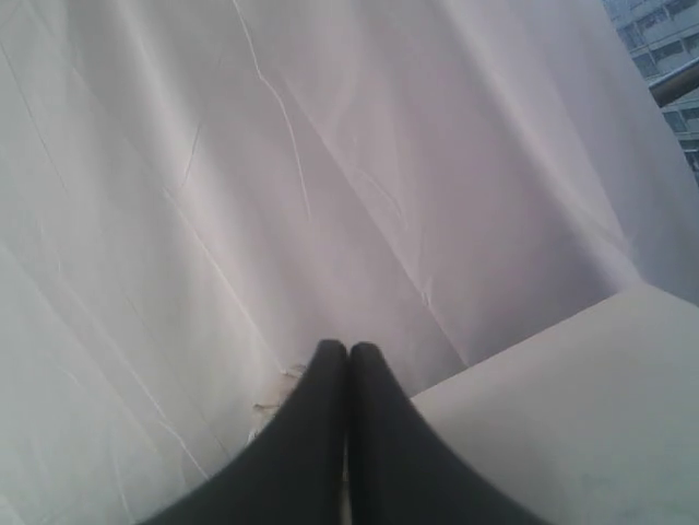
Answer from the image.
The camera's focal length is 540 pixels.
pixel (273,242) depth (cm) ... 71
pixel (500,146) depth from viewpoint (cm) ... 71
estimated depth of pixel (391,68) (cm) ... 64
nearer the camera, pixel (602,308) or pixel (605,380) ... pixel (605,380)
pixel (463,478) camera range (cm) ... 7
pixel (463,478) distance from pixel (391,68) (cm) ... 62
